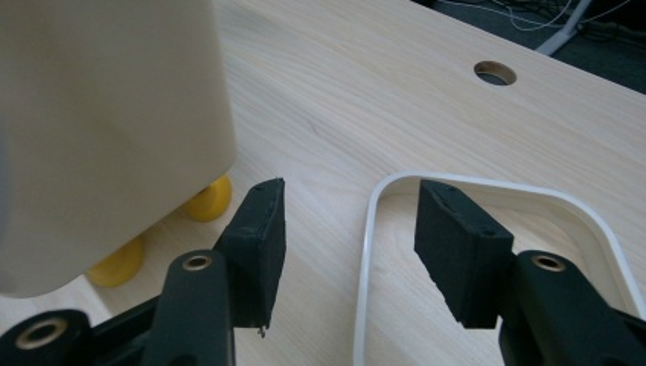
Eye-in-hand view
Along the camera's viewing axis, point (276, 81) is 36.9cm out.
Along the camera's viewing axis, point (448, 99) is 35.9cm out.
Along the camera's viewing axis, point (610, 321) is 5.2cm out.
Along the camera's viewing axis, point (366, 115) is 34.0cm out.
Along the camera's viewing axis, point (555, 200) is 24.6cm out.
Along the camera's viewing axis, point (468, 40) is 43.6cm out.
